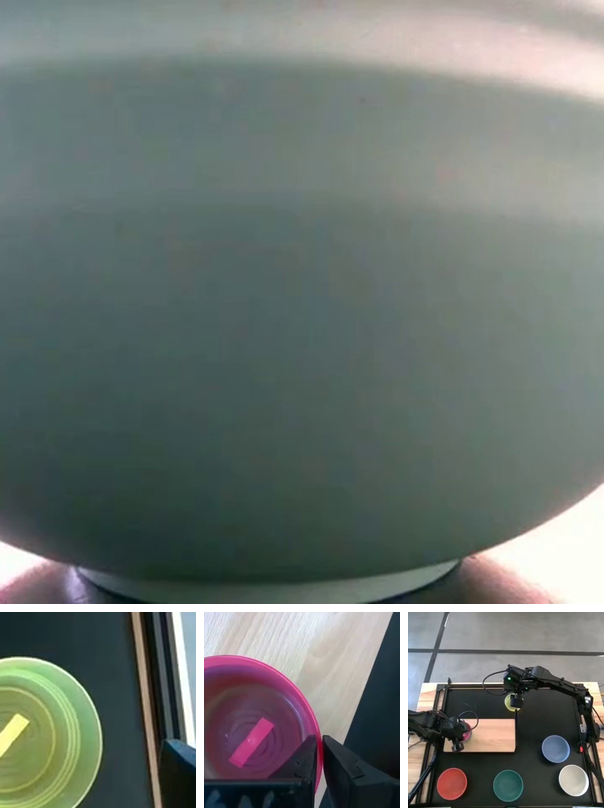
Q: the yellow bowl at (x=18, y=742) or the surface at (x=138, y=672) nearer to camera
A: The yellow bowl at (x=18, y=742).
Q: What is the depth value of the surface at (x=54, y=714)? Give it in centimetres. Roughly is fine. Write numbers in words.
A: Thirty-four centimetres.
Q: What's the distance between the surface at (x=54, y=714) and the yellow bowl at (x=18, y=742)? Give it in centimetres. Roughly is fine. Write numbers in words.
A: Four centimetres.
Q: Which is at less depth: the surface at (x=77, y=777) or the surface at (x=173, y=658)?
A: The surface at (x=77, y=777).
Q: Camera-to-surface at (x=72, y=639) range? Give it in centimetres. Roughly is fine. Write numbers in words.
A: Thirty-six centimetres.
